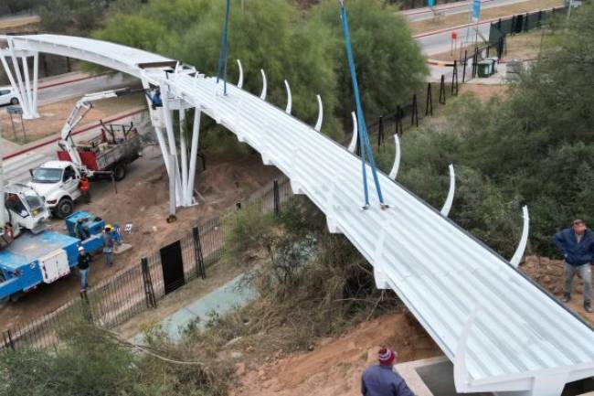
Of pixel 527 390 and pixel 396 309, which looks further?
pixel 396 309

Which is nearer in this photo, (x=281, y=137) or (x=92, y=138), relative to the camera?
(x=281, y=137)

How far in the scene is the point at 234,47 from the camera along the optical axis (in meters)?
23.2

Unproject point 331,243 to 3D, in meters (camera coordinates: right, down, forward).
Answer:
(0.72, 0.95, 11.31)

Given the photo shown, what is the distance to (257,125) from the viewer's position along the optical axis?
48.4 feet

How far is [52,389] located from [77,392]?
348 mm

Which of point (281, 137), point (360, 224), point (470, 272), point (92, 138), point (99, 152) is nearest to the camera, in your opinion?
point (470, 272)

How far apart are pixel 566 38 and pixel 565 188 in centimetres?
507

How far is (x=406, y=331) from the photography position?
27.9 ft

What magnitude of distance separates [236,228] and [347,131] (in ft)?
60.7

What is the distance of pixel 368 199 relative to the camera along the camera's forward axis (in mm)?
9953

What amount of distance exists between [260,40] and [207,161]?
19.7 feet

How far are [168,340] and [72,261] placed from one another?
6779 millimetres

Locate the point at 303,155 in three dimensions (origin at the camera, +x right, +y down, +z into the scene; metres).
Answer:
(0.16, -0.96, 12.41)

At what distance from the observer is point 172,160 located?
2041 cm

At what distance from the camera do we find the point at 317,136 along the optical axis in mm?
13961

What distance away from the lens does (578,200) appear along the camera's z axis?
1148cm

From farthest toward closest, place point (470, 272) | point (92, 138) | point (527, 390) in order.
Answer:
point (92, 138), point (470, 272), point (527, 390)

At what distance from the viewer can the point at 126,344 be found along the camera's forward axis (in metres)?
9.48

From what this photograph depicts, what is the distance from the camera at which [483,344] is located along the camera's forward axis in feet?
19.9

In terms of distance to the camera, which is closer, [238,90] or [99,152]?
[238,90]

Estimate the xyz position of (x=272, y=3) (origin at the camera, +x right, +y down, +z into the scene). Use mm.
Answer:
(-1083, -8702, 24234)

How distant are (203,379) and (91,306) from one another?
15.8 feet
